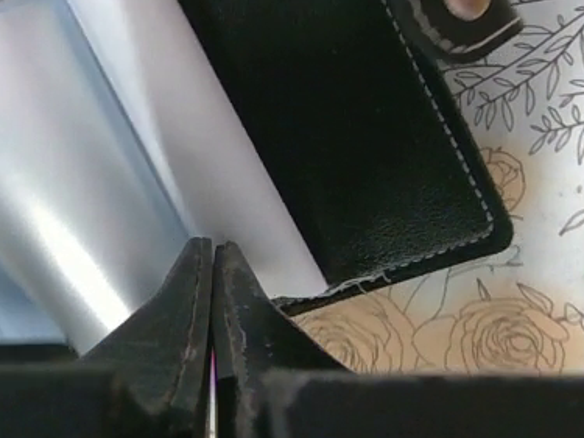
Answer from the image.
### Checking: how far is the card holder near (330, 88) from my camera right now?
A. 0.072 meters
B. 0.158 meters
B. 0.158 meters

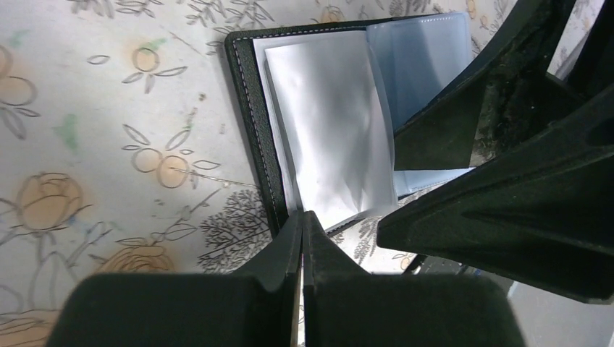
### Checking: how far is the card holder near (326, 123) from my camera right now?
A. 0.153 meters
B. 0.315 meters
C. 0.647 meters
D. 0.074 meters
A. 0.153 meters

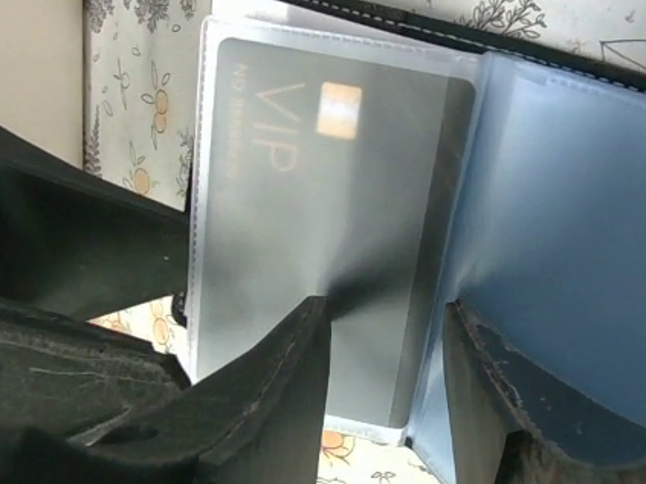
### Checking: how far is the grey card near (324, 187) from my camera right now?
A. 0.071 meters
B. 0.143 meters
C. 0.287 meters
B. 0.143 meters

